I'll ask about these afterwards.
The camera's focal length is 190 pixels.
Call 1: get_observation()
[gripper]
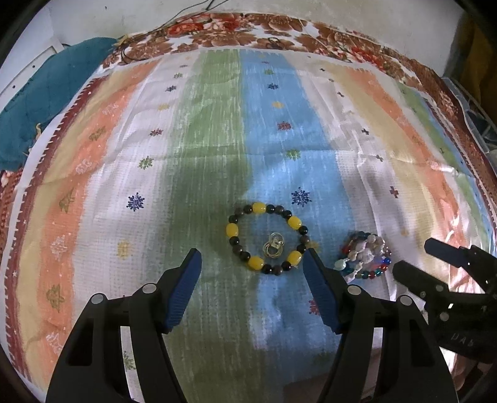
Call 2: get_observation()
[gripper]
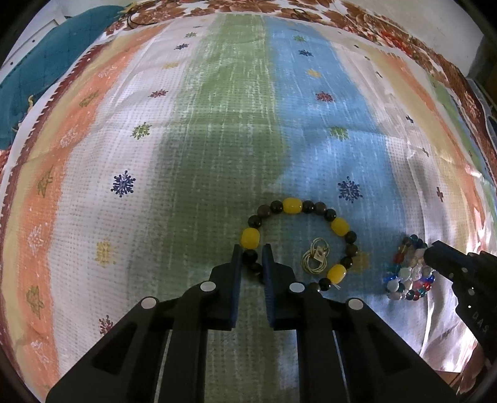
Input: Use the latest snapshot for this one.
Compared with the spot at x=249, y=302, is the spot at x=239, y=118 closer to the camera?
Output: No
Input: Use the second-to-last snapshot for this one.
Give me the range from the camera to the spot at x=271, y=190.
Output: ~21 cm
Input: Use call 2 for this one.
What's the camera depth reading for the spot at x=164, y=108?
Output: ~17 cm
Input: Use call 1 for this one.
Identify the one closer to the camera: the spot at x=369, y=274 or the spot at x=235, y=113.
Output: The spot at x=369, y=274
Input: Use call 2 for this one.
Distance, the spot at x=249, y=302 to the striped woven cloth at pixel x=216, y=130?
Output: ~14 cm
